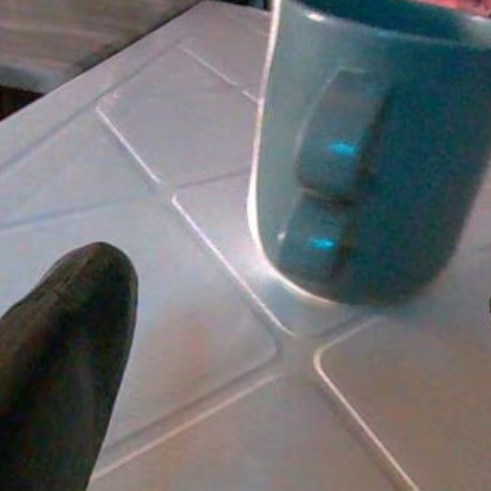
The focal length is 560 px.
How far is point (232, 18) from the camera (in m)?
0.50
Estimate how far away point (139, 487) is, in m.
0.12
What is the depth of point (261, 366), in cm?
15.5
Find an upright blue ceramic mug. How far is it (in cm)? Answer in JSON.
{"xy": [384, 150], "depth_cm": 15.4}
